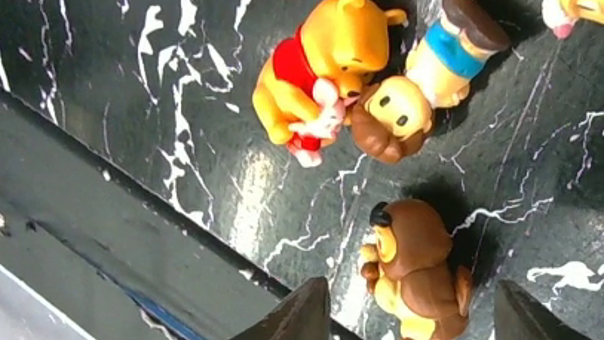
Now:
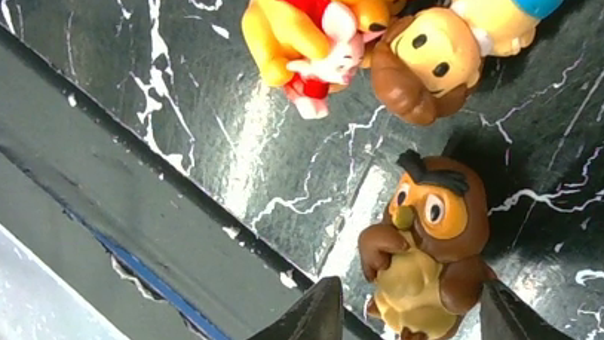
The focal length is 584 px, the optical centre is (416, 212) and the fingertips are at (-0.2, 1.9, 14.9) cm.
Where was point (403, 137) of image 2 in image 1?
[381, 177]
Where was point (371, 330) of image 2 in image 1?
out of view
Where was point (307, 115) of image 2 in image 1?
[306, 163]
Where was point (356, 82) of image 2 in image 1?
[342, 137]
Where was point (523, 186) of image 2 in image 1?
[477, 206]
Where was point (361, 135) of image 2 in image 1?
[349, 179]
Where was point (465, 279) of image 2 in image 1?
[439, 287]
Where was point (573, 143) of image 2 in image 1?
[510, 168]
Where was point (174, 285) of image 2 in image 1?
[197, 329]
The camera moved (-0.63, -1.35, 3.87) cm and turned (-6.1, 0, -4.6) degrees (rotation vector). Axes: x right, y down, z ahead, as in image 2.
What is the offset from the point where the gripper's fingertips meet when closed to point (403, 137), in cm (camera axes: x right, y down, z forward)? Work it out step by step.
In image 1: (381, 177)
Lens distortion: small
Without the rotation = (381, 177) rotated by (6.1, 0, 4.6) degrees = (386, 111)
Parallax in y = 111 - 137 = -26 px
Pixels from centre = 111 - 212 = -101 px
Depth = (focal length * move down - pixels from centre * move ahead) / parallax = (584 * (-1.35) - (-101) * 3.87) / (-26) = (-788.4 - (-390.87)) / (-26) = -397.53 / (-26) = 15.3 cm
Right of the camera = (x - centre x) * depth / focal length = (403 - 416) * 15.3 / 584 = -0.3 cm
Down from the camera = (y - centre y) * depth / focal length = (137 - 212) * 15.3 / 584 = -2.0 cm
From the fingertips = (right, down, depth) - fingertips = (-0.3, -2.0, 15.3) - (-0.2, 1.9, 14.9) = (-0.1, -3.9, 0.4) cm
Would the fingertips close on that exact spot? no
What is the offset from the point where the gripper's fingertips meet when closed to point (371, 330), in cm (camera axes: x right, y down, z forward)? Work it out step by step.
In image 1: out of view, so can't triangulate
Depth by eye ≈ 19.9 cm
Right of the camera = (x - centre x) * depth / focal length = (371 - 416) * 19.9 / 584 = -1.5 cm
Down from the camera = (y - centre y) * depth / focal length = (330 - 212) * 19.9 / 584 = 4.0 cm
From the fingertips = (right, down, depth) - fingertips = (-1.5, 4.0, 19.9) - (-0.2, 1.9, 14.9) = (-1.3, 2.1, 5.0) cm
Would the fingertips close on that exact spot? no
